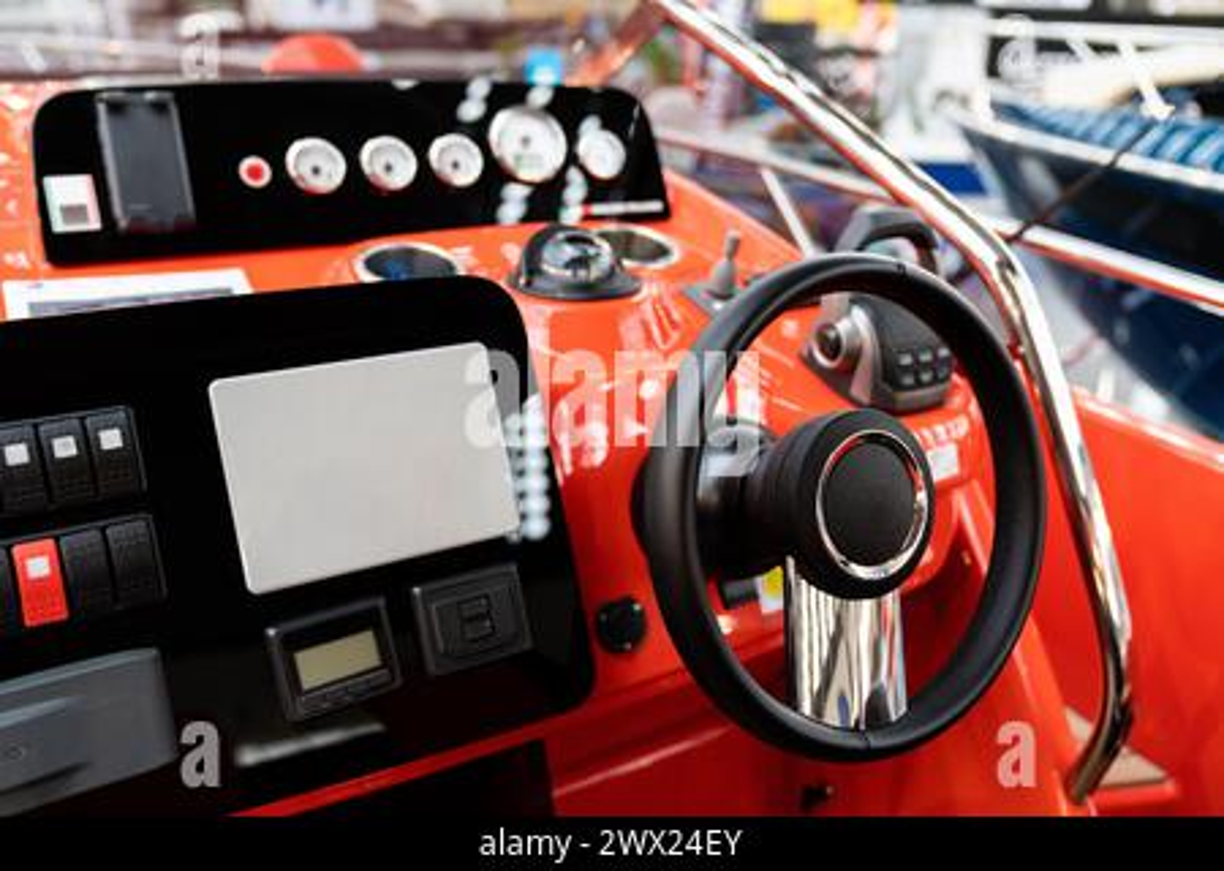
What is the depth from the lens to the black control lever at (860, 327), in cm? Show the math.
Edge pixels: (880, 205), (880, 409)
True size across the line of sight ≈ 20.7 cm
Size in pixels = 409 − 205 = 204 px
Focal length ≈ 960 px
Depth = focal length × true size / size in pixels = 960 × 20.7 / 204 = 97.4 cm
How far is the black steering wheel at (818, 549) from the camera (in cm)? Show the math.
Edge pixels: (840, 255), (840, 761)
True size across the line of sight ≈ 34.2 cm
Size in pixels = 761 − 255 = 506 px
Depth = focal length × true size / size in pixels = 960 × 34.2 / 506 = 64.9 cm
